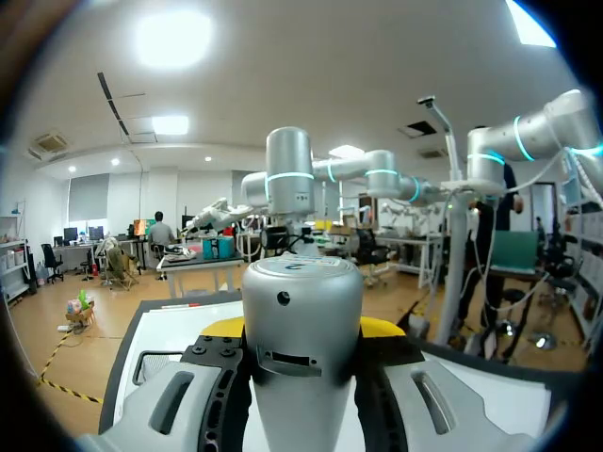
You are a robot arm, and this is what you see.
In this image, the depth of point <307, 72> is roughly 162.3 centimetres.
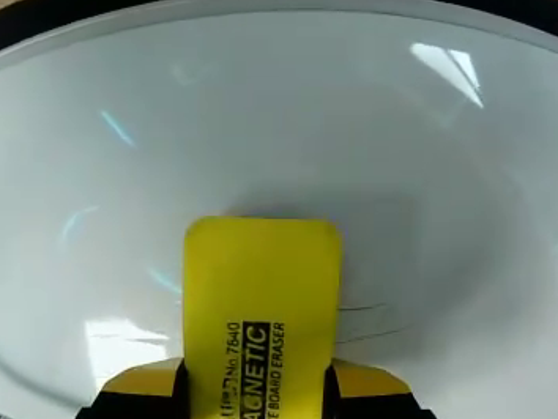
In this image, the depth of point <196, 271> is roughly 9.0 centimetres.
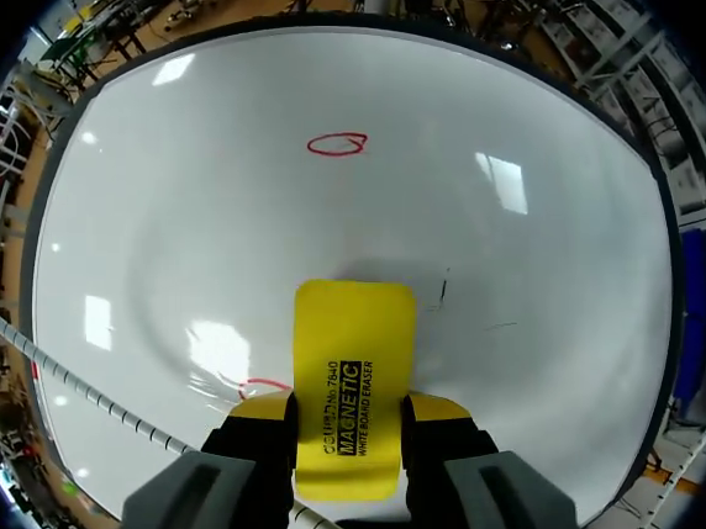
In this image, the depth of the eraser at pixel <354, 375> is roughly 8.9 centimetres.
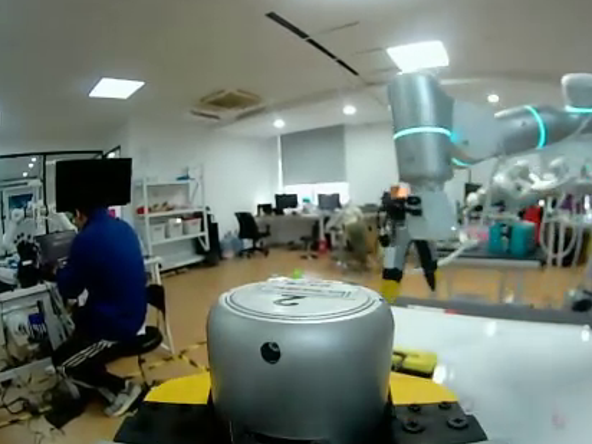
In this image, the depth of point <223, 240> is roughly 550.0 centimetres.
